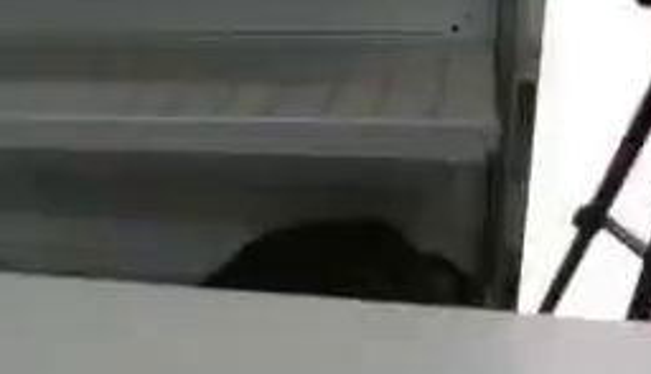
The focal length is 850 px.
Depth check: is the spot at column 469, row 120 in front of the spot at column 85, row 13 from the camera's point of view? Yes or no?
Yes.

What's the depth to the spot at column 492, row 370? A rough figure will do.
35 centimetres.

The spot at column 403, row 44 from the spot at column 492, row 370, distance? A rough figure will do.
85 centimetres.

Q: distance between the spot at column 469, row 120 and the spot at column 85, row 13? A rough figure will do.
67 centimetres.

Please tell me the depth of the spot at column 593, row 16 as seen from the camera. A rough figure will do.
120 centimetres.

What is the distance between the camera and the spot at column 446, row 1? A rough figure will do.
118 centimetres.

Not the pixel distance, the real one: how far is the spot at column 446, row 1 from the spot at column 593, row 16? A rough figure will do.
20 centimetres.

